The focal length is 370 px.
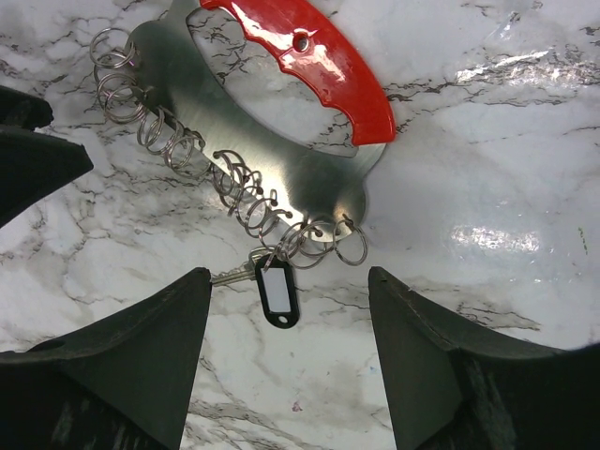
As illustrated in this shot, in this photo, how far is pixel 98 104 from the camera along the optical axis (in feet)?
0.69

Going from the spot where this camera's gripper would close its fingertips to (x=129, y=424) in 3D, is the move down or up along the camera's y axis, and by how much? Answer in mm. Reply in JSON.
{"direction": "down", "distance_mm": 23}

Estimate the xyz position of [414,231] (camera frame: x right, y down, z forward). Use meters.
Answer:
(0.056, 0.002, 0.183)

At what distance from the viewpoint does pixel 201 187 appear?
0.21 meters

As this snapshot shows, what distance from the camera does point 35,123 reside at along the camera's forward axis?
0.18m

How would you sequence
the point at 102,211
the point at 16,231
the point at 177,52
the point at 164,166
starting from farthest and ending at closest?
the point at 16,231 → the point at 102,211 → the point at 164,166 → the point at 177,52

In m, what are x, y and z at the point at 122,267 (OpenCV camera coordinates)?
(-0.122, 0.027, 0.247)

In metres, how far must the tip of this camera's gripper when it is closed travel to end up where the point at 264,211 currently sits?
0.06

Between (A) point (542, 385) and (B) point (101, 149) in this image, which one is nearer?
(A) point (542, 385)

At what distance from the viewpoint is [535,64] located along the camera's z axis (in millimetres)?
146

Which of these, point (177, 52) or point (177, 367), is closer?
point (177, 367)

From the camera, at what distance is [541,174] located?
15.9cm

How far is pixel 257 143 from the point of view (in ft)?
0.62

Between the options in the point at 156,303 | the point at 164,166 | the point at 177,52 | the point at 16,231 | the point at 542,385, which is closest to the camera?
the point at 542,385

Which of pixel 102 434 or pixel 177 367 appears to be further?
pixel 177 367

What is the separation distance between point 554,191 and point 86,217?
0.873 feet

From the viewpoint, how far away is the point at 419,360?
0.275ft

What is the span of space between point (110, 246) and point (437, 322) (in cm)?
22.4

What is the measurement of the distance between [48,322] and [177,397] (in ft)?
0.81

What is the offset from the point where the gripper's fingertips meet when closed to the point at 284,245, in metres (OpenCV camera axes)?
(-0.004, -0.010, 0.057)

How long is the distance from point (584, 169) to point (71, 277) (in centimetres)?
31.3

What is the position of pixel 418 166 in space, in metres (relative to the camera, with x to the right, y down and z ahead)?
(0.054, -0.028, 0.172)

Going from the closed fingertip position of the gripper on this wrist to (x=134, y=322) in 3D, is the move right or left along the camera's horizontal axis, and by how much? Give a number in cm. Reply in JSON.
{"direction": "left", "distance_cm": 3.5}

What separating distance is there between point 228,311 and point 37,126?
0.14m

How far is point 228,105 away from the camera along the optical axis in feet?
0.61

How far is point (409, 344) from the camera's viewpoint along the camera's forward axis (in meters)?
0.09

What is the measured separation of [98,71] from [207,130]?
0.07 metres
